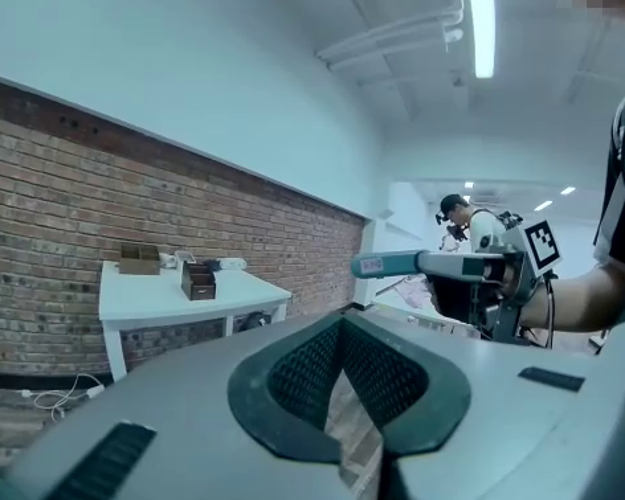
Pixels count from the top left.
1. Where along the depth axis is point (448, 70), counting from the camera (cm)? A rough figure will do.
The depth is 127 centimetres.
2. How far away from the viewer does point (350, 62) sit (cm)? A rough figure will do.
It's roughly 144 centimetres from the lens.
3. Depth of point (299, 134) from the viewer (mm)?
Roughly 1453 millimetres.
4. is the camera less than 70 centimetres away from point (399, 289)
no
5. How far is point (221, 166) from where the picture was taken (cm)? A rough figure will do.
118 centimetres, roughly.
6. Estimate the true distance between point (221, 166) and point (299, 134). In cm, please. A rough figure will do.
69 centimetres
